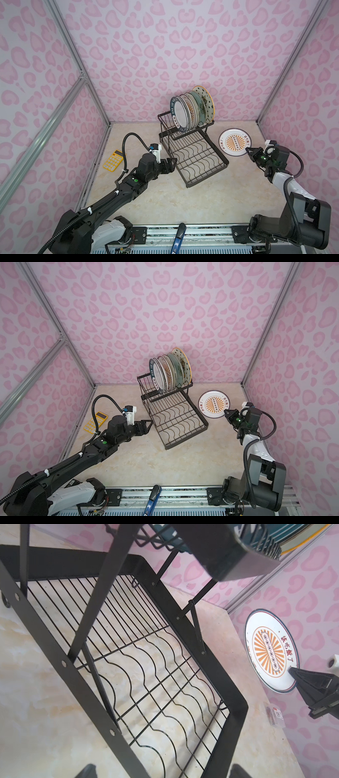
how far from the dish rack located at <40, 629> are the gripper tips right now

20.9 centimeters.

